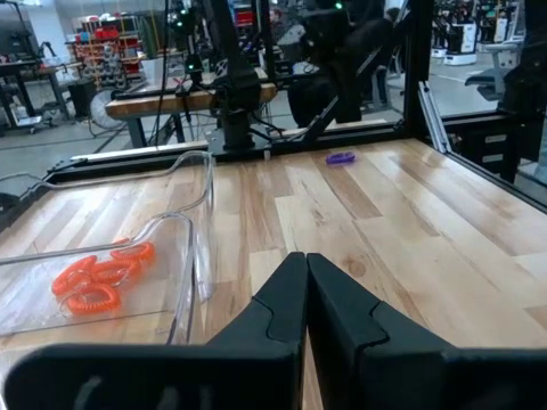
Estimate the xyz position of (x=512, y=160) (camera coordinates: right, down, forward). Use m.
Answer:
(0.526, -0.099, 0.801)

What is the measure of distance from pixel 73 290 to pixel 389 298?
0.32 meters

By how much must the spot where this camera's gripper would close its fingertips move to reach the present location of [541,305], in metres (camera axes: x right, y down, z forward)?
(0.213, 0.064, 0.193)

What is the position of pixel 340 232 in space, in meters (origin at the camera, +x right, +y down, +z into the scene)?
(0.081, 0.034, 0.445)

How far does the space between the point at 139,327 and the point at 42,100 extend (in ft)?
15.28

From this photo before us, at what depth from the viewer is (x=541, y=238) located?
39.2cm

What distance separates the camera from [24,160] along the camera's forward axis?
3302 millimetres

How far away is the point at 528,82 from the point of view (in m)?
0.73

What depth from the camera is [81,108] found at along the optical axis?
3737mm

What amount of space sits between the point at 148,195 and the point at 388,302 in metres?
0.45

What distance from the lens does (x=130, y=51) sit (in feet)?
10.50

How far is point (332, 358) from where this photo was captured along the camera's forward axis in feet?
0.25

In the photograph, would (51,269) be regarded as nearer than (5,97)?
Yes

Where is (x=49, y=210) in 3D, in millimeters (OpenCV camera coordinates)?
(-375, 9, 618)

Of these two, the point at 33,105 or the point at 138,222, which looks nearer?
the point at 138,222

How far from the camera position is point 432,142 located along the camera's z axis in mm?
715

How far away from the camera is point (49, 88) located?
4.07 metres

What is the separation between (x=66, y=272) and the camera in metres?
0.40

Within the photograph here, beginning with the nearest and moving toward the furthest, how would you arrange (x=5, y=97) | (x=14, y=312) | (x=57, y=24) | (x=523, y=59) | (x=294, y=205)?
(x=14, y=312) → (x=294, y=205) → (x=523, y=59) → (x=57, y=24) → (x=5, y=97)

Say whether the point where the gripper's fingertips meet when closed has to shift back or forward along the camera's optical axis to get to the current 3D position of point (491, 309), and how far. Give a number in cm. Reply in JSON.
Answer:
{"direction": "forward", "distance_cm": 19.6}

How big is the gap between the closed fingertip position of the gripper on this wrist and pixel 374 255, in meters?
0.30

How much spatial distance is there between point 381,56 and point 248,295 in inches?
22.21

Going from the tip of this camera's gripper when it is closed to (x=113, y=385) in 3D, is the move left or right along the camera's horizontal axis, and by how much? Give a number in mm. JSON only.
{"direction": "left", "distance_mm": 27}

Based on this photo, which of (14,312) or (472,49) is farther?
(472,49)

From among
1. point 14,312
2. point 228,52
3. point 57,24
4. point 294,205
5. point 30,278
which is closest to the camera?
point 14,312

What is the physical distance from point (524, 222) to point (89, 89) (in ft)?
12.91

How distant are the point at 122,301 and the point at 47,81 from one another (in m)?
4.53
